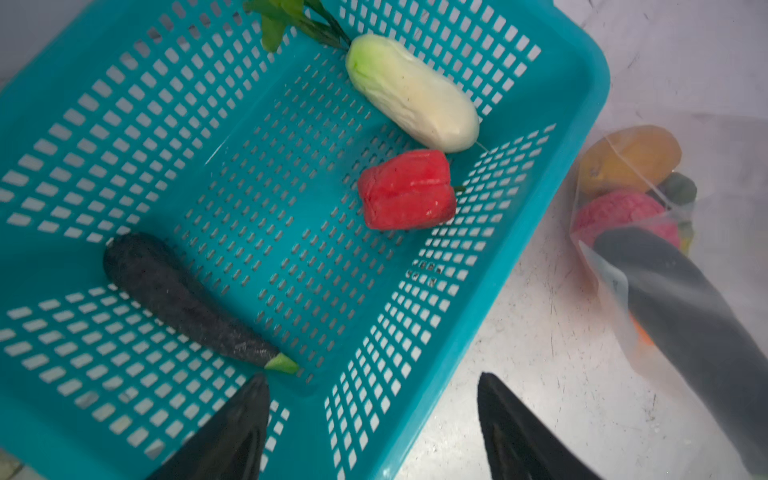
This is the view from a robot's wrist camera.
<question>Suppose the eggplant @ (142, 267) gets carried past the red pepper @ (406, 191) to its far side. Would it go right or left across the image?
a) left
b) right</question>
<answer>b</answer>
<question>With x counting up from the image's left edge, would assigning the red pepper @ (406, 191)'s x to the eggplant by mistake give an x that is too small or too large?
a) too large
b) too small</question>
<answer>a</answer>
<question>If the photo were flipped vertically, which side would the teal plastic basket @ (172, 132) be on, left or right?
a) left
b) right</question>
<answer>a</answer>
